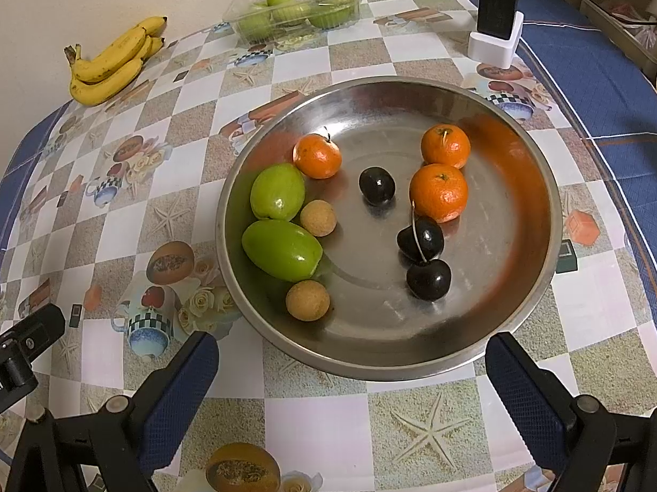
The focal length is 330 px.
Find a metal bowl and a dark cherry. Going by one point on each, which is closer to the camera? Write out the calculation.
Metal bowl: at (376, 332), depth ≈ 20.0 cm
Dark cherry: at (376, 182), depth ≈ 22.3 cm
Depths: 20.0 < 22.3
Closer to the camera: metal bowl
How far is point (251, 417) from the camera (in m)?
0.185
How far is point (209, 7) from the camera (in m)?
0.427
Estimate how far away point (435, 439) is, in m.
0.161
